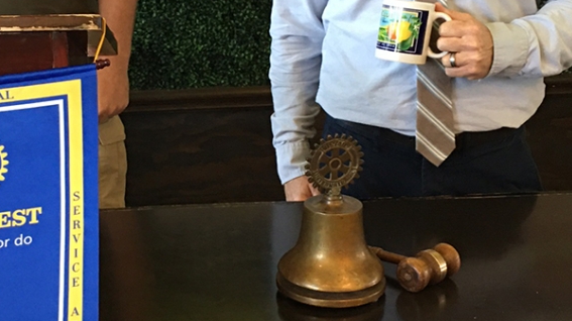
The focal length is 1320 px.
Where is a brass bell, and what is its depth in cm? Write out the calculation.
Position in the image: (332, 237)
Edge pixels: (330, 306), (336, 136)
Size in pixels = √((336 − 330)² + (306 − 136)²) = 170 px
True size ≈ 24.5 cm
Depth = focal length × true size / size in pixels = 1320 × 24.5 / 170 = 190.2 cm
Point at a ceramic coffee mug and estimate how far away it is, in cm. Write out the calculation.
Position in the image: (408, 31)
Edge pixels: (391, 61), (423, 2)
Size in pixels = √((423 − 391)² + (61 − 2)²) = 67 px
True size ≈ 11.2 cm
Depth = focal length × true size / size in pixels = 1320 × 11.2 / 67 = 220.7 cm
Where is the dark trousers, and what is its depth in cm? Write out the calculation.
Position in the image: (446, 178)
Edge pixels: (323, 135), (535, 168)
Size in pixels = √((535 − 323)² + (168 − 135)²) = 215 px
True size ≈ 40.1 cm
Depth = focal length × true size / size in pixels = 1320 × 40.1 / 215 = 246.2 cm
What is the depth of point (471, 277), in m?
1.977
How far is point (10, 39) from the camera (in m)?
1.919
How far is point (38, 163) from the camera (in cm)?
189.1
